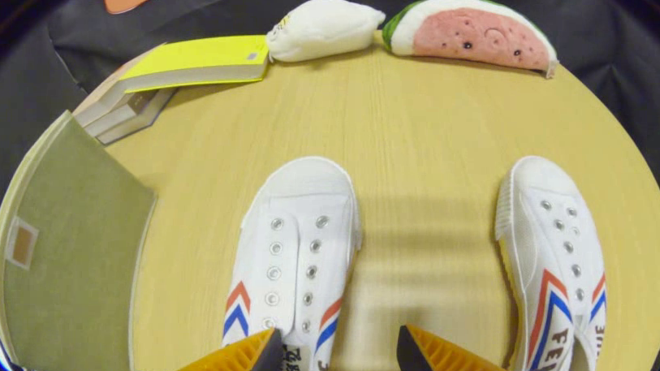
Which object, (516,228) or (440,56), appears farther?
(440,56)

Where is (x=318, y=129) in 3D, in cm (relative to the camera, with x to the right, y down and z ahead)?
(-1.3, -7.2, 28.6)

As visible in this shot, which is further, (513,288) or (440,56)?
(440,56)

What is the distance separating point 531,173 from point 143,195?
40.0cm

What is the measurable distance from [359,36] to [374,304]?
402 millimetres

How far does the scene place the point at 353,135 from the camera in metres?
0.269

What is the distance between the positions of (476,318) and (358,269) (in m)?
0.097

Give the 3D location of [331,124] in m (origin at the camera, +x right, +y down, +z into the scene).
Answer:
(0.001, -0.079, 0.287)

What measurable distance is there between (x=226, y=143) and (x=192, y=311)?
22.4 cm

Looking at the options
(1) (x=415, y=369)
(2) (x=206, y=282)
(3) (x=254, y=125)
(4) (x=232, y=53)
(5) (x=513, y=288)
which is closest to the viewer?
(1) (x=415, y=369)

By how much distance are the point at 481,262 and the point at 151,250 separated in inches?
12.75

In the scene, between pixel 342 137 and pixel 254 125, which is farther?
pixel 254 125

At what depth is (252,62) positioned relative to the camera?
1.203 feet

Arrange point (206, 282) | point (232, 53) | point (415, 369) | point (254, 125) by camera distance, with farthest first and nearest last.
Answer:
1. point (232, 53)
2. point (254, 125)
3. point (206, 282)
4. point (415, 369)

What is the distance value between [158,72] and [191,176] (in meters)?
0.247

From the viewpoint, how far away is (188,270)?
210 mm

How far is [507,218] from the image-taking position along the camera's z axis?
15.7 centimetres

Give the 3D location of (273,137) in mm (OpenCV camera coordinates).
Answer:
(-64, -64, 293)

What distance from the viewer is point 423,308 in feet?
0.492

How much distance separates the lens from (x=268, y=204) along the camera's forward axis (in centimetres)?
18.5

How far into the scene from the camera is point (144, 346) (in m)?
0.164

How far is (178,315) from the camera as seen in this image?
0.595 feet

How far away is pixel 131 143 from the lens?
37.7 centimetres
